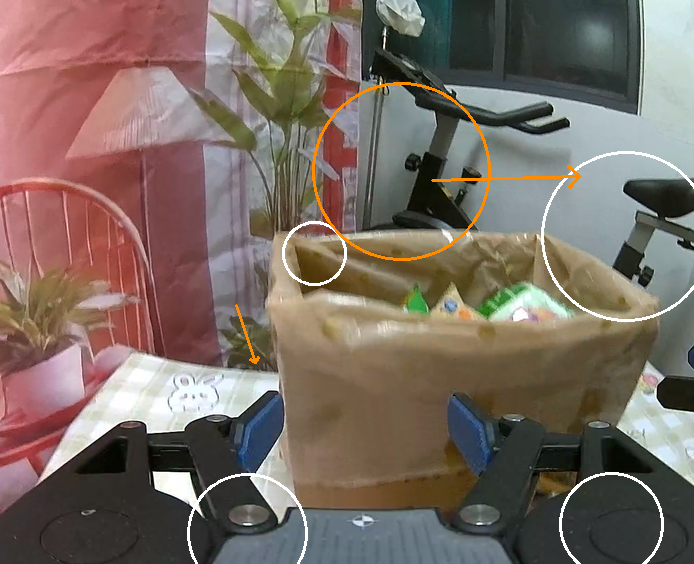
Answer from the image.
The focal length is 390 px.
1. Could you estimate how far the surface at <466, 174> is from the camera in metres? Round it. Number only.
0.95
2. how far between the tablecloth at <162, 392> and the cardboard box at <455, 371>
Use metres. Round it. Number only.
0.42
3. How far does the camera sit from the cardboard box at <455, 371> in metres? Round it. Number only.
0.22
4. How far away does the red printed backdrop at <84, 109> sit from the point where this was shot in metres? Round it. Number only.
0.39
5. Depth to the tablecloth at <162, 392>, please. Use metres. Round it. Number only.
0.47
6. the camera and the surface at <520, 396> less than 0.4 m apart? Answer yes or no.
yes
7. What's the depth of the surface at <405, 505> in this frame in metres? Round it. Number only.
0.28
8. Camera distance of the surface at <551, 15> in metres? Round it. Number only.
0.97
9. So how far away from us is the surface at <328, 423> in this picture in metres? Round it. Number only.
0.23
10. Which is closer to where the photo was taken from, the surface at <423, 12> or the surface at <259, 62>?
surface at <259, 62>
